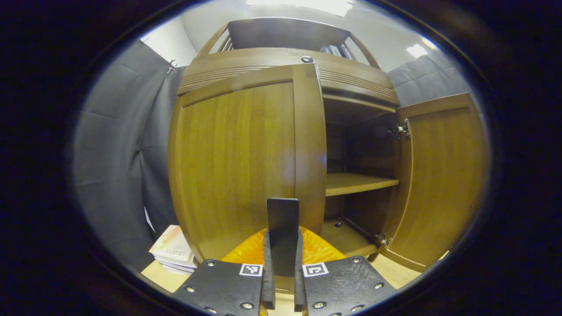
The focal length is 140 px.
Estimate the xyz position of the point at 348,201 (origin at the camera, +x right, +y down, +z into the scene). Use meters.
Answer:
(0.315, 0.212, 0.564)

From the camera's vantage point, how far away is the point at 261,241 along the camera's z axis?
0.364 ft

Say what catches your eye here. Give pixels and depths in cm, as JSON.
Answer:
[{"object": "handle", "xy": [283, 228], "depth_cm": 11.9}]

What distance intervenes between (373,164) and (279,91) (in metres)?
0.414

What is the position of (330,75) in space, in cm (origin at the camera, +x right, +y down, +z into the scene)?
(11.3, -21.6, 24.4)

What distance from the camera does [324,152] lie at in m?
0.149

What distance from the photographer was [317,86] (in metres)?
0.150

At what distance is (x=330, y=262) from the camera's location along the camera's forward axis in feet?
0.207

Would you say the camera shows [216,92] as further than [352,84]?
No

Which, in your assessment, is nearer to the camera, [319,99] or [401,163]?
[319,99]

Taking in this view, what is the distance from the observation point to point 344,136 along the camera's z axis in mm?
597

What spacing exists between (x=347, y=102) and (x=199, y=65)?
1.185ft

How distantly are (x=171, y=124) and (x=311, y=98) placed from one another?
0.246m

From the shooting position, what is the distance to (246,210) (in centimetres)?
17.2

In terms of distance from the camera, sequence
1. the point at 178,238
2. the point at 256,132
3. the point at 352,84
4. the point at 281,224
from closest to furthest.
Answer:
1. the point at 281,224
2. the point at 256,132
3. the point at 352,84
4. the point at 178,238

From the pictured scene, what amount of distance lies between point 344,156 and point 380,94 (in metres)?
0.388

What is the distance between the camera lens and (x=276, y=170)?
16.5 centimetres

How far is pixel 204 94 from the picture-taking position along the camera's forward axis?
183 mm
